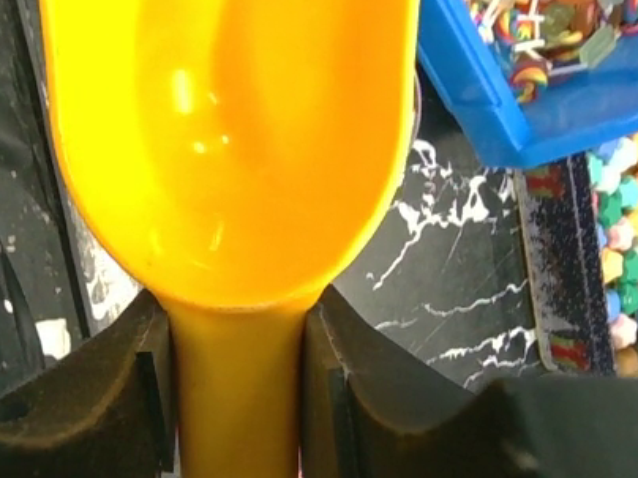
Prompt: Estimate the distance from the camera to pixel (461, 161).
(A) 20.5cm
(B) 42.4cm
(C) 9.9cm
(D) 87.6cm
Response: (B)

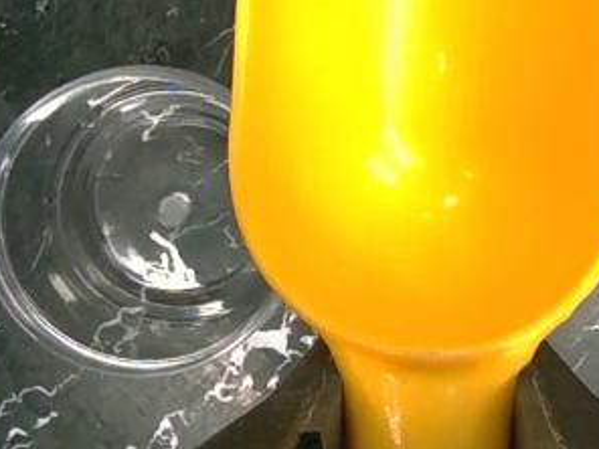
Prompt: Estimate the distance from the camera to pixel (407, 27).
(A) 14.1cm
(B) 20.2cm
Response: (A)

